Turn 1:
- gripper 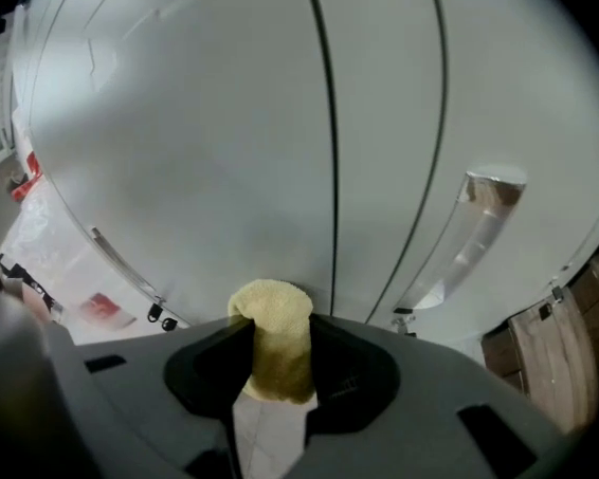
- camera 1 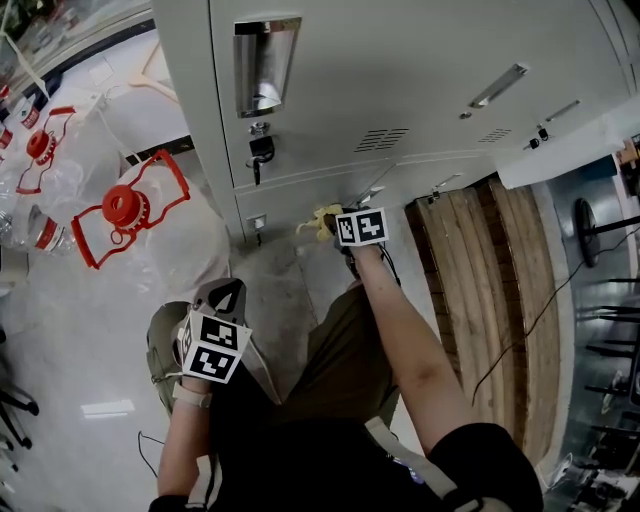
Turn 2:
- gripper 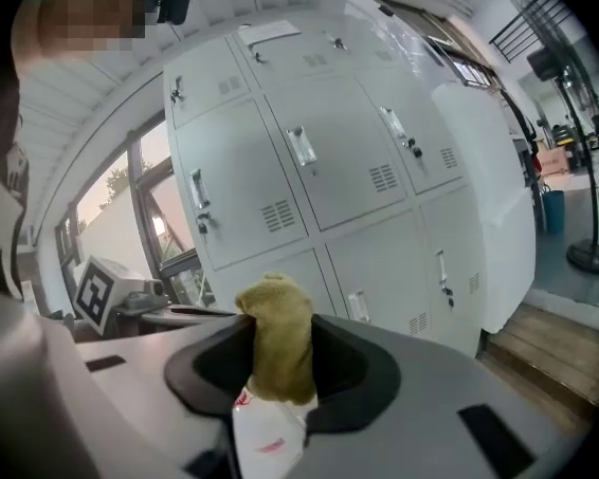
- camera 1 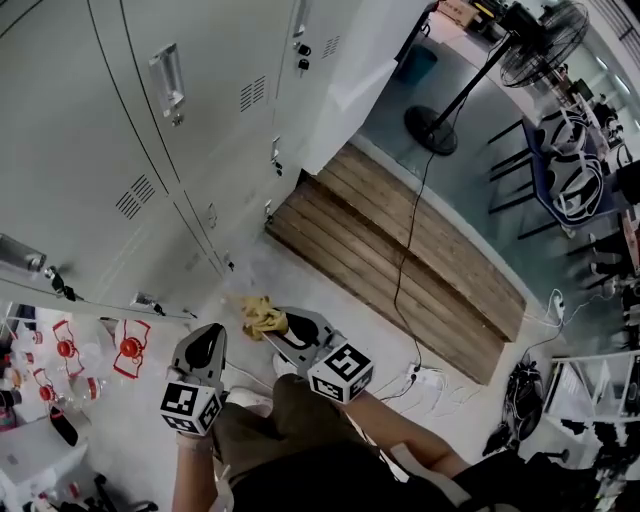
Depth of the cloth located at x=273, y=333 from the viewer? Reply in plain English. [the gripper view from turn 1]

Around 0.085 m.

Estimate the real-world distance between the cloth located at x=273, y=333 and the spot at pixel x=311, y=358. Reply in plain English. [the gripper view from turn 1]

0.030 m or so.

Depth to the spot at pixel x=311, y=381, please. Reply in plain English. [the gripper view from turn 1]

The spot at pixel x=311, y=381 sits about 0.085 m away.

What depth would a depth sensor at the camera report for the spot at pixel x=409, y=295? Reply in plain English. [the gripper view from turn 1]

That's 0.095 m.

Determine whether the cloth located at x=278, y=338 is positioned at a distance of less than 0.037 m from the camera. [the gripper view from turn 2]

no

